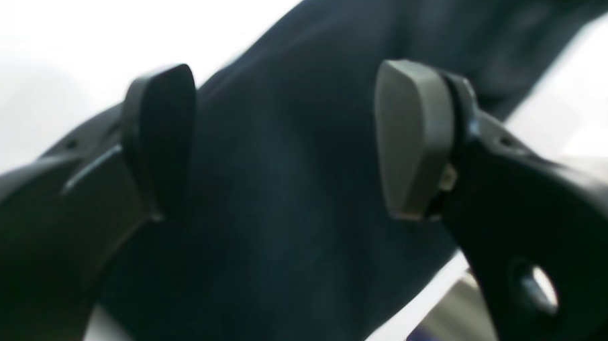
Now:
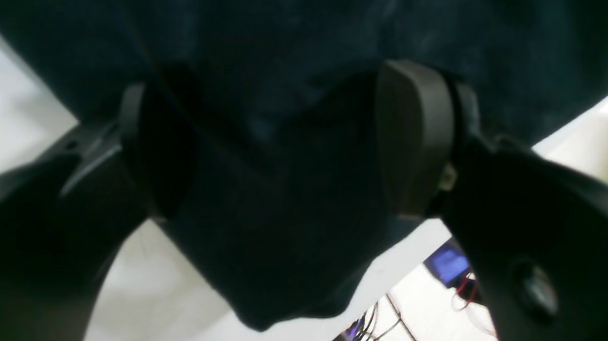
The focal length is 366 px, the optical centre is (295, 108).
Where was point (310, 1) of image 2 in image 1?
[244, 255]
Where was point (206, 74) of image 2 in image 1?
[187, 307]
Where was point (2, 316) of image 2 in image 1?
on the gripper
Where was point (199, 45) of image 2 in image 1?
[181, 291]
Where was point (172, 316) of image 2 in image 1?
out of view
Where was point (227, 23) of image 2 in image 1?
[196, 276]
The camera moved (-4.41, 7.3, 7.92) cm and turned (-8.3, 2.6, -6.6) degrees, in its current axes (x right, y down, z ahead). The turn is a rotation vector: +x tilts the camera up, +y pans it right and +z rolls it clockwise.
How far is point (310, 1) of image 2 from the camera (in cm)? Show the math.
Same point in image 1: (244, 255)
Lens distortion: small
With the camera's turn undone = (244, 255) rotated by (8.3, -2.6, 6.6) degrees = (217, 190)
Parallax in y = 190 - 1 = 189 px
Pixels from centre = 190 - 108 = 82 px
Depth = (focal length * move down - pixels from centre * move ahead) / parallax = (366 * 7.3 - 82 * 7.92) / 189 = (2671.8 - 649.44) / 189 = 2022.36 / 189 = 10.7 cm
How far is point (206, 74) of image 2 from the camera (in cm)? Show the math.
Same point in image 1: (187, 307)
Lens distortion: small
With the camera's turn undone = (187, 307) rotated by (8.3, -2.6, 6.6) degrees = (158, 232)
Parallax in y = 232 - 74 = 158 px
Pixels from centre = 232 - 108 = 124 px
Depth = (focal length * move down - pixels from centre * move ahead) / parallax = (366 * 7.3 - 124 * 7.92) / 158 = (2671.8 - 982.08) / 158 = 1689.72 / 158 = 10.7 cm
